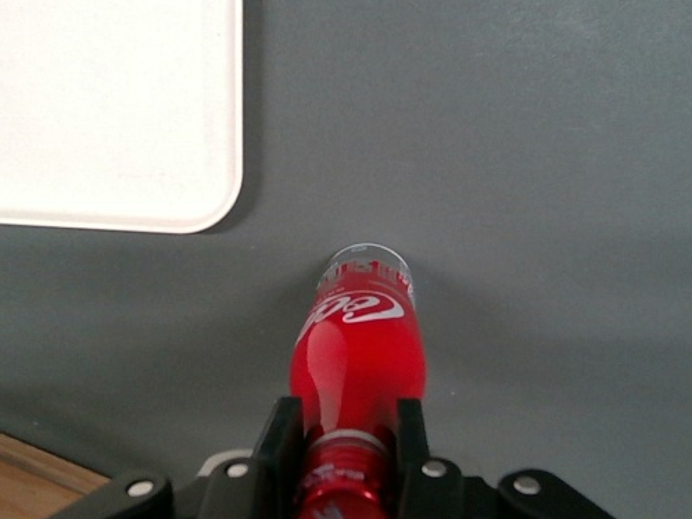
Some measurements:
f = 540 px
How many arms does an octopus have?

An octopus has eight arms.

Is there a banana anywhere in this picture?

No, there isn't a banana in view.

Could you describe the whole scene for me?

A red bottle with white lettering is between the black jaws of a gripper, above a plain grey surface. A white, flat object with a rounded corner sits in the upper left. A bit of brown wood-look material shows in the lower left corner.

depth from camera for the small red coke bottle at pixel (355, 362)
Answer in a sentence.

From the viewpoint of this photo, the small red coke bottle at pixel (355, 362) is 17.2 cm away.

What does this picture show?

It shows a black gripper around a shiny red bottle over a grey surface, with part of a white object with a rounded corner nearby.

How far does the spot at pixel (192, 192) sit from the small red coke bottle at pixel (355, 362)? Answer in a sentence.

The straight-line distance between the small red coke bottle at pixel (355, 362) and the spot at pixel (192, 192) is 16.1 cm.

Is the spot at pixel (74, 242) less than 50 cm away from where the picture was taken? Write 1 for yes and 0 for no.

1

